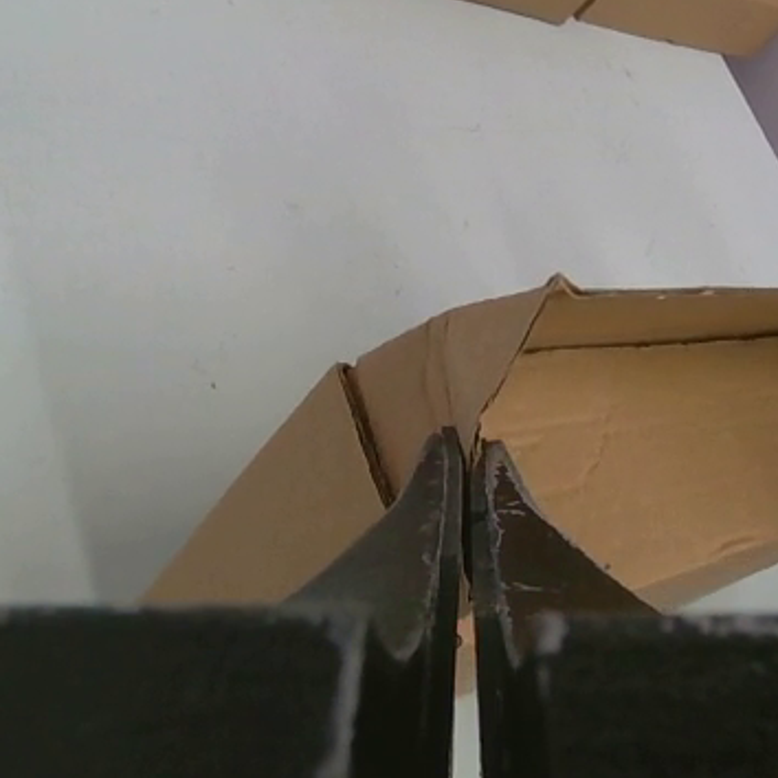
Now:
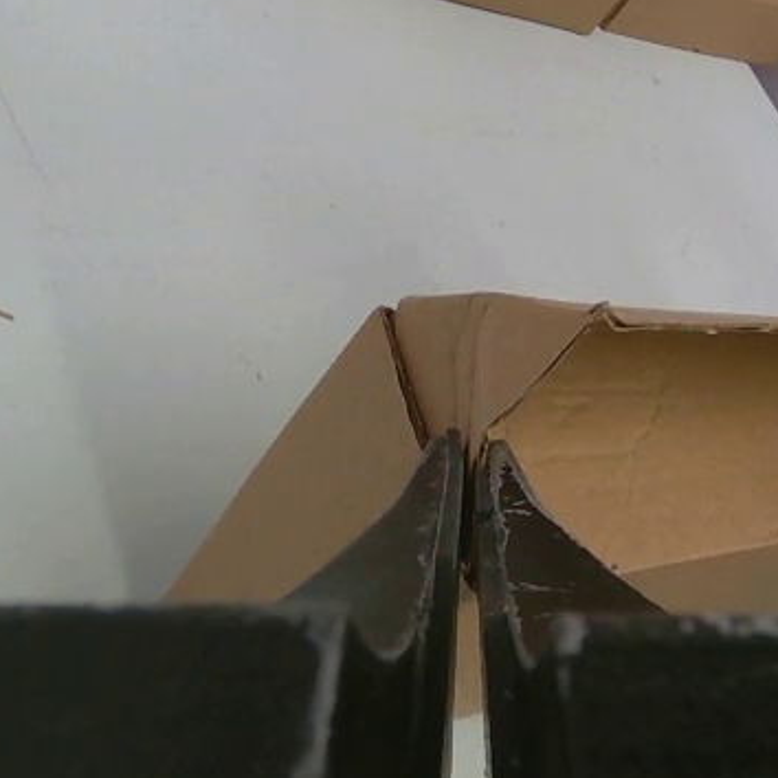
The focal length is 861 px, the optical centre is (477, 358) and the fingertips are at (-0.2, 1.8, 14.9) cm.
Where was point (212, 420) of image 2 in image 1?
[167, 434]
